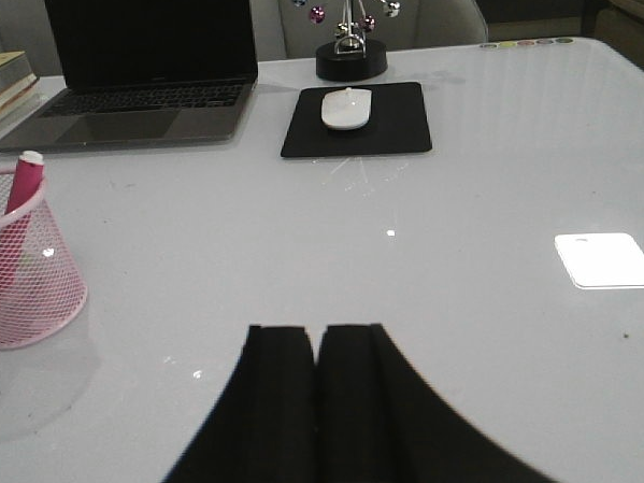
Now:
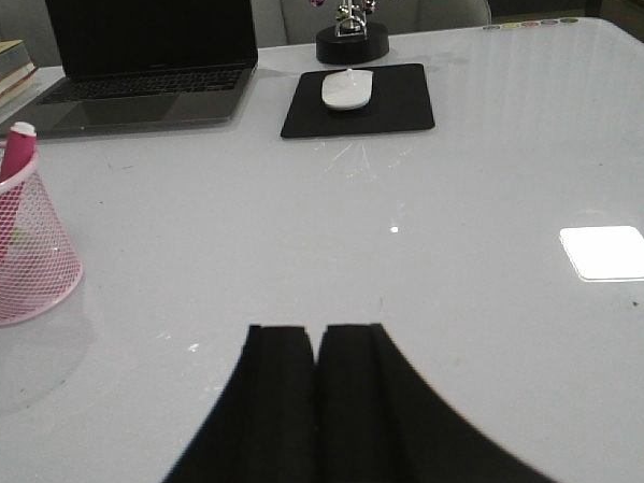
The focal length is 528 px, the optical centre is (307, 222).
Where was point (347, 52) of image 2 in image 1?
[347, 69]
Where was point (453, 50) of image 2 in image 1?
[450, 68]
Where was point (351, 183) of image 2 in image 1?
[350, 206]
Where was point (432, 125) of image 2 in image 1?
[430, 147]
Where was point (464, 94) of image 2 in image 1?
[461, 115]
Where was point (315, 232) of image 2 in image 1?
[315, 256]
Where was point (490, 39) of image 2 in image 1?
[487, 58]
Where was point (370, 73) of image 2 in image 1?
[369, 93]
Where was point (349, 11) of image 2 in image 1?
[349, 29]
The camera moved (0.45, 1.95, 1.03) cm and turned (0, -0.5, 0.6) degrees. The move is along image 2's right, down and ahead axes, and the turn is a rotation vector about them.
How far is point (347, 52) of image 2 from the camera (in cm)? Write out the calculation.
In image 1: (347, 69)
Lens distortion: small
With the camera's turn undone = (347, 69) rotated by (0, 0.5, -0.6) degrees = (350, 68)
Shift in y = 68 − 52 = 16 px
Pixels from centre = 68 − 222 = -154 px
Depth = (focal length × move down − pixels from centre × move ahead) ÷ shift = (528 × 1.95 − (-154) × 1.03) ÷ 16 = (1029.6 − (-158.62)) ÷ 16 = 1188.22 ÷ 16 = 74.3 cm
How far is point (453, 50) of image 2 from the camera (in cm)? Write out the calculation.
In image 1: (450, 68)
Lens distortion: small
With the camera's turn undone = (450, 68) rotated by (0, 0.5, -0.6) degrees = (453, 66)
Shift in y = 66 − 50 = 16 px
Pixels from centre = 66 − 222 = -156 px
Depth = (focal length × move down − pixels from centre × move ahead) ÷ shift = (528 × 1.95 − (-156) × 1.03) ÷ 16 = (1029.6 − (-160.68)) ÷ 16 = 1190.28 ÷ 16 = 74.4 cm
